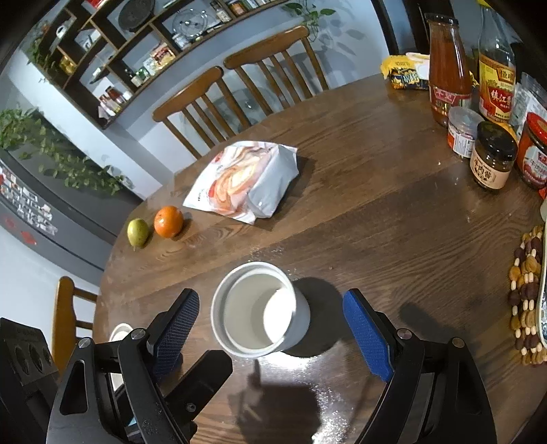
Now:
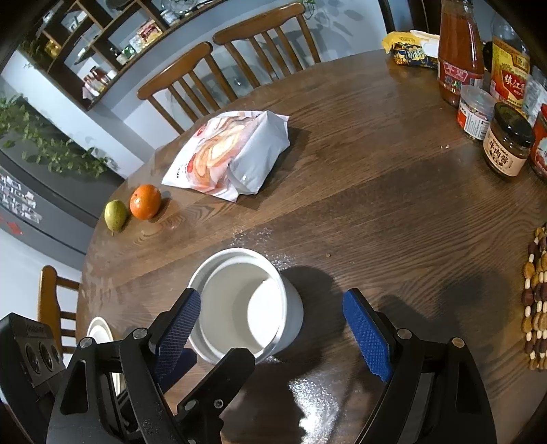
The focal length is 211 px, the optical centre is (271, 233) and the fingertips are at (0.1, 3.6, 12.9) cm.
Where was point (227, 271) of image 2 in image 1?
[248, 281]
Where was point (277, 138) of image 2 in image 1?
[287, 168]
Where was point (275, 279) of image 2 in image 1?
[288, 287]
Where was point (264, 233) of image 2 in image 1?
[278, 251]
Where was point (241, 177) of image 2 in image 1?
[257, 203]
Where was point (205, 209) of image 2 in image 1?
[225, 230]
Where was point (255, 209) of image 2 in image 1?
[269, 230]
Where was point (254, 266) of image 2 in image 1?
[270, 276]
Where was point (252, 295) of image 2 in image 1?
[267, 302]
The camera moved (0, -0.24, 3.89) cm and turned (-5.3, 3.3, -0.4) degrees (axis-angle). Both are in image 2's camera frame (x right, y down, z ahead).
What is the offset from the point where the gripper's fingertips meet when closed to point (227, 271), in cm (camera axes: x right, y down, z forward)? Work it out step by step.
Match in image 1: (248, 281)
Lens distortion: small
With the camera's turn undone = (248, 281) rotated by (5.3, -3.3, 0.4) degrees = (236, 261)
Shift in y = 261 - 271 = -10 px
Pixels from centre = 261 - 233 = 28 px
Depth = (focal length * move down - pixels from centre * move ahead) / shift = (211 * (-0.24) - 28 * 3.89) / (-10) = (-50.64 - 108.92) / (-10) = -159.56 / (-10) = 16.0 cm
Right of the camera = (x - centre x) * depth / focal length = (227 - 271) * 16.0 / 211 = -3.3 cm
Down from the camera = (y - centre y) * depth / focal length = (271 - 233) * 16.0 / 211 = 2.9 cm
Offset = (right, down, depth) - fingertips = (-3.3, 2.9, 16.0) - (0.1, 3.6, 12.9) = (-3.4, -0.7, 3.1) cm
Between the fingers? no
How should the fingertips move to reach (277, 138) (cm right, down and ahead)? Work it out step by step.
Match in image 1: (287, 168)
Lens distortion: small
With the camera's turn undone = (287, 168) rotated by (5.3, -3.3, 0.4) degrees = (276, 146)
Shift in y = 146 - 138 = 8 px, too small to triangulate
Depth by eye ~ 22.2 cm
Right of the camera ~ 0.6 cm
Down from the camera ~ -10.8 cm
Offset = (right, down, depth) - fingertips = (0.6, -10.8, 22.2) - (0.1, 3.6, 12.9) = (0.5, -14.4, 9.3) cm
Between the fingers? no
